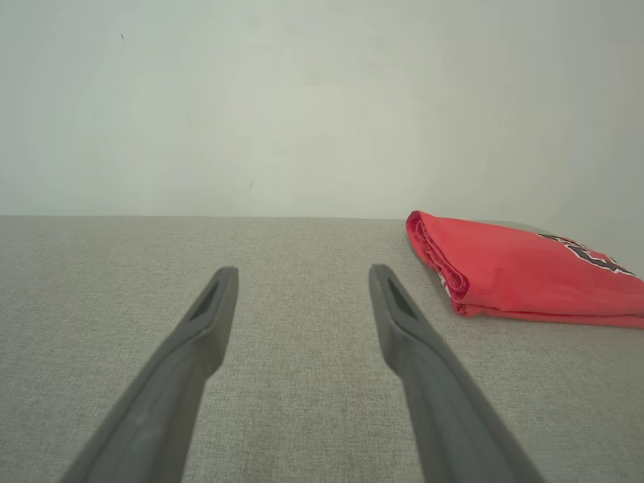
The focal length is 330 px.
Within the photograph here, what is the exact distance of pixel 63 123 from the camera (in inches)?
23.16

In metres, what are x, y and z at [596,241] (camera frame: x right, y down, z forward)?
(0.550, 0.000, 0.659)

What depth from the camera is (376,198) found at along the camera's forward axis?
2.082 feet

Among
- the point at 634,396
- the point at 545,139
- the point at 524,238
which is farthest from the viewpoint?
the point at 545,139

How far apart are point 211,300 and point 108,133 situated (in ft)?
2.13

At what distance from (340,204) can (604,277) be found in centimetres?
42.2

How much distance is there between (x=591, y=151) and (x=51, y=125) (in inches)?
38.06

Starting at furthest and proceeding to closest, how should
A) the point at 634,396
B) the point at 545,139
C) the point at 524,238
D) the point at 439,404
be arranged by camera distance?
the point at 545,139 → the point at 524,238 → the point at 634,396 → the point at 439,404

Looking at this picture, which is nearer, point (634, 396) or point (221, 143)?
point (634, 396)

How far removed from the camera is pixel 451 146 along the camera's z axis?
23.40 inches

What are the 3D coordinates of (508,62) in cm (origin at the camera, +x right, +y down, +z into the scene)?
(29.5, -28.4, 54.2)

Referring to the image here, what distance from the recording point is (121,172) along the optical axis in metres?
0.62

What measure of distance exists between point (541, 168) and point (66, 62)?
84.0 centimetres

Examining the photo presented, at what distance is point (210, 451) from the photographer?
6.82 inches

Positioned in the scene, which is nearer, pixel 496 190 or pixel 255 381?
pixel 255 381

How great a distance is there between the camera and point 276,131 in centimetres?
59.0

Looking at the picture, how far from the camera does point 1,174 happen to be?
2.061 feet

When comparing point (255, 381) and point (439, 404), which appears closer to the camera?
point (439, 404)

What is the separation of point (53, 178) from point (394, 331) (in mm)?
782

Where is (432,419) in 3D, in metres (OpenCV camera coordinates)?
(0.023, 0.037, 0.066)

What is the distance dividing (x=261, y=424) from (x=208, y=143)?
52.8cm

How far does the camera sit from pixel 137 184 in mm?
633

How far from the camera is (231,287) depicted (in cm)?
10.1
